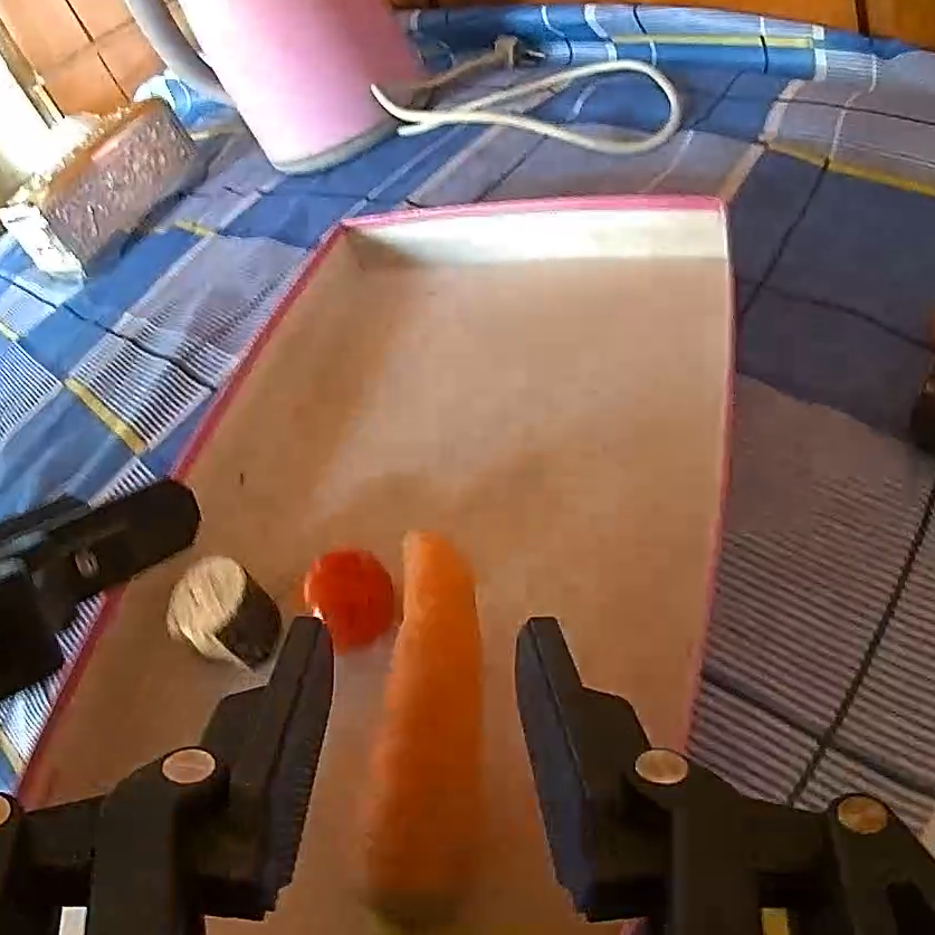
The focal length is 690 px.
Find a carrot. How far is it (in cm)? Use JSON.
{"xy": [421, 799], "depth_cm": 14.2}
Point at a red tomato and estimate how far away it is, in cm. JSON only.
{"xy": [346, 582], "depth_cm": 19.9}
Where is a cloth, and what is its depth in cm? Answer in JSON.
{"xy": [849, 668], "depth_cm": 15.3}
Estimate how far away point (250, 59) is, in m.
0.42
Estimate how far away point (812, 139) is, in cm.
29.4
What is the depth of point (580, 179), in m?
0.34
